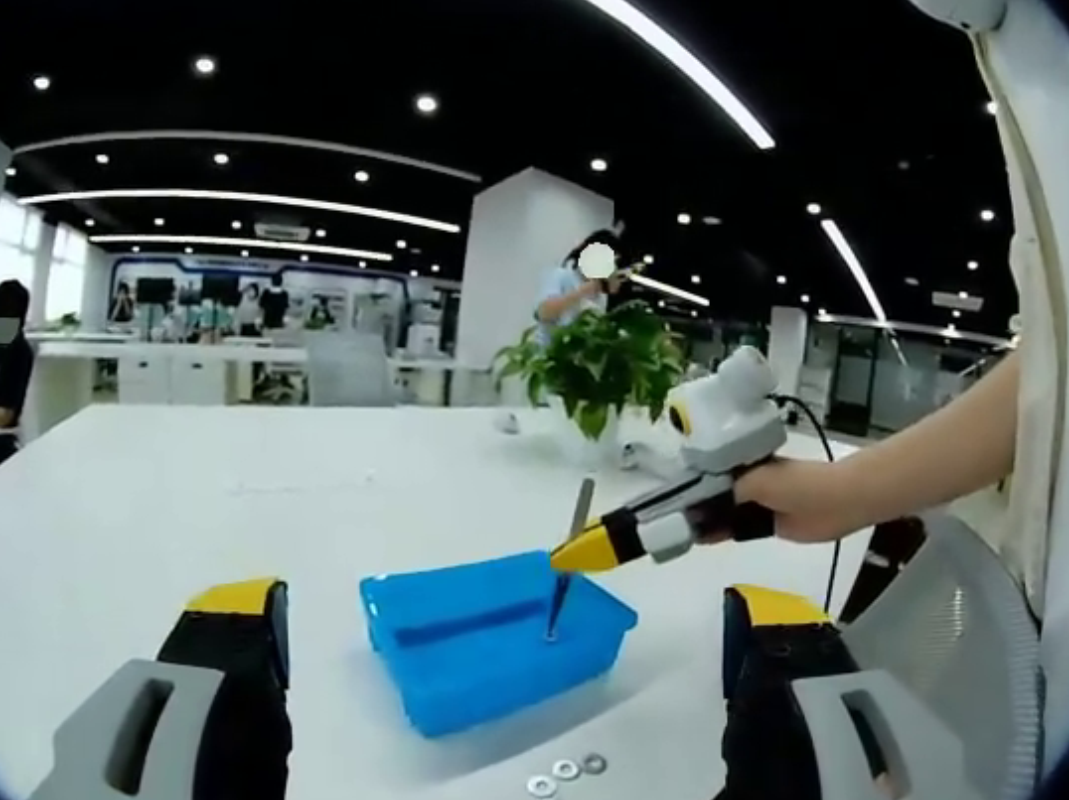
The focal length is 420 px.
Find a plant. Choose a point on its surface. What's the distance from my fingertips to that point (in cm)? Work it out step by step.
Where the fingertips would meet: at (523, 583), depth: about 11.6 cm
Plant: at (605, 368), depth: about 76.7 cm
Ahead = object depth - fingertip depth = 76.7 - 11.6 = 65.1 cm
Right of the fingertips: about 17.0 cm
Down from the fingertips: about -9.4 cm
Distance = sqrt(ahead^2 + right^2 + down^2) = sqrt(65.1^2 + 17.0^2 + (-9.4)^2) = 67.9 cm
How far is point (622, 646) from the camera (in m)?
0.287
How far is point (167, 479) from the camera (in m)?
0.443
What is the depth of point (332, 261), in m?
5.019
